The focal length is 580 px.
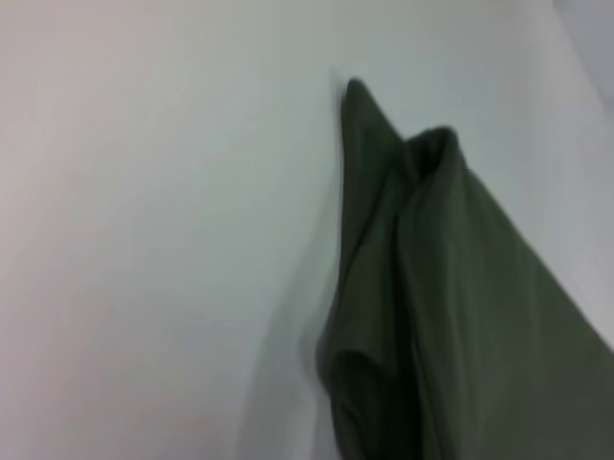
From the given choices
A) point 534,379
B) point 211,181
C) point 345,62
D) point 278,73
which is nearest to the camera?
point 211,181

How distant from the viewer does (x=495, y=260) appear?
0.385 meters

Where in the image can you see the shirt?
(452,316)

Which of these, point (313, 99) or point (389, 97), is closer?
point (313, 99)

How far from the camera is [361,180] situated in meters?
0.281

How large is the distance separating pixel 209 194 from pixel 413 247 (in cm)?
12.0

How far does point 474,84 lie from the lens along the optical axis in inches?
18.64

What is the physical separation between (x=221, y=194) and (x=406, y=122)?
0.176m

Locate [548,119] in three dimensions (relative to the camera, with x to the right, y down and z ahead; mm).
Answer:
(274, -127, 654)

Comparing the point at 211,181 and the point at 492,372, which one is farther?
the point at 492,372

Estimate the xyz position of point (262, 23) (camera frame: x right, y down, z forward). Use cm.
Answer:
(-1.7, -9.2, 25.7)

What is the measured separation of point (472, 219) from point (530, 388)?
0.109m

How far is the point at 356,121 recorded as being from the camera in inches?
11.53

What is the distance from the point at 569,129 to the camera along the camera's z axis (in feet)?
2.396

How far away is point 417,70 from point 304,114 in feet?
0.510

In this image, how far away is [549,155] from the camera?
60.3 cm

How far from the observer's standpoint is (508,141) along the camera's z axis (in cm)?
50.2

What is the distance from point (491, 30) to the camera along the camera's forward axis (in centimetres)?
57.8
